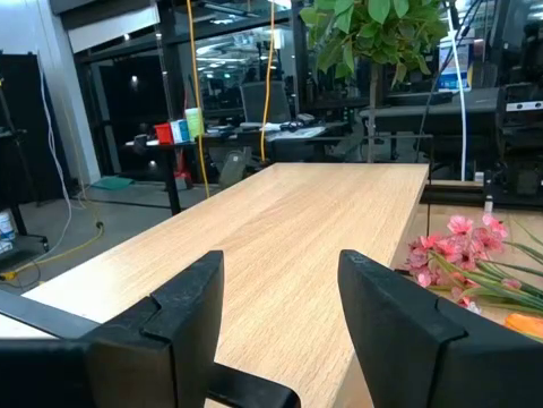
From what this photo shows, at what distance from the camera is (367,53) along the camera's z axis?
1.682ft

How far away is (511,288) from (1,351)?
18.54 inches

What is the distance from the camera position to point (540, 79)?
0.537 metres

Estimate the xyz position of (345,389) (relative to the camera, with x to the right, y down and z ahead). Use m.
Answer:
(0.025, 0.062, 0.124)

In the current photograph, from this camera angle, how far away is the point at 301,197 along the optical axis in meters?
0.339

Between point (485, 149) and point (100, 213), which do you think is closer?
point (485, 149)

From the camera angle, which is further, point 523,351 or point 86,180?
point 86,180

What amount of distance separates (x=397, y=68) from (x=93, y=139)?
15.896 feet

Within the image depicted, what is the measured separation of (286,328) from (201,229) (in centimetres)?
14.1

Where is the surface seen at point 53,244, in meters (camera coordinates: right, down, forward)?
(-1.819, 0.335, 2.926)

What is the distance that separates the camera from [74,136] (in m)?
4.338

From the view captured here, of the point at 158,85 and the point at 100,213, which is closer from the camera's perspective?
the point at 100,213

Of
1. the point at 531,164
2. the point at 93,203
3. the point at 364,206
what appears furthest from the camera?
the point at 93,203

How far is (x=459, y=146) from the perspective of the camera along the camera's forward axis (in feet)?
3.441

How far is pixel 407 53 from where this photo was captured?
52.4 cm

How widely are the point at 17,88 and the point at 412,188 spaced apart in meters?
4.231

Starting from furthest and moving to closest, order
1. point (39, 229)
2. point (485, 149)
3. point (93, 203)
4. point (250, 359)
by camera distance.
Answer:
1. point (93, 203)
2. point (39, 229)
3. point (485, 149)
4. point (250, 359)

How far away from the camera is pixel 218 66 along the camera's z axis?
3851 millimetres

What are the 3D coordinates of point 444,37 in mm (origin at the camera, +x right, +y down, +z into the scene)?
(245, -236, 536)

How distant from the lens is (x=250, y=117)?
10.513 feet

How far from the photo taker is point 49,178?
3778 millimetres

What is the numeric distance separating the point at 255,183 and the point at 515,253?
1.232 ft

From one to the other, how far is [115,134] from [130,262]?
489.3 cm
